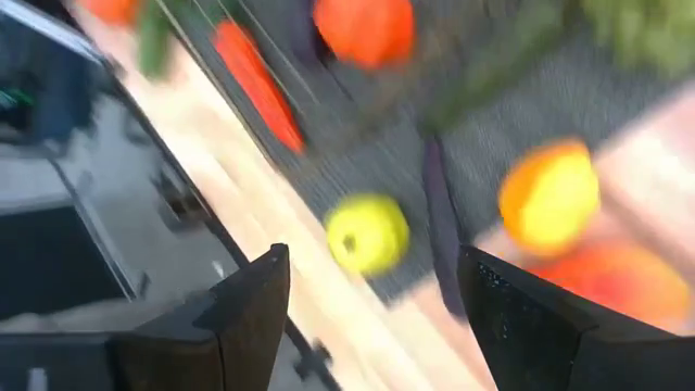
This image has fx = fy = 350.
The side of the image the red pepper near <235, 45> must move toward to reach the orange-yellow fruit near <548, 190> is the right.
From the camera's view, relative to the green apple near <367, 232>, the red pepper near <235, 45> is on the left.
Along the camera's depth axis, the orange-yellow fruit near <548, 190> relative to the red pepper near <235, 45> is closer.
The way the green apple near <367, 232> must go, vertically in the frame, to land at the red pepper near <235, 45> is up.
Looking at the image, the red pepper near <235, 45> is positioned relative to the orange-yellow fruit near <548, 190> in this vertical direction: up.
